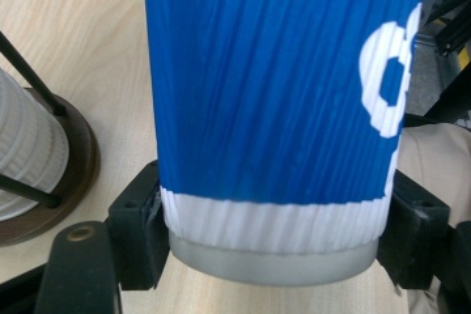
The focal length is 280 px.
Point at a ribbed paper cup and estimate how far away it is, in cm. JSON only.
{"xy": [281, 75], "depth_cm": 5.1}
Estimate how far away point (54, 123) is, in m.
0.180
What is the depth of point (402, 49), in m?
0.054
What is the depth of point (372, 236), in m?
0.063
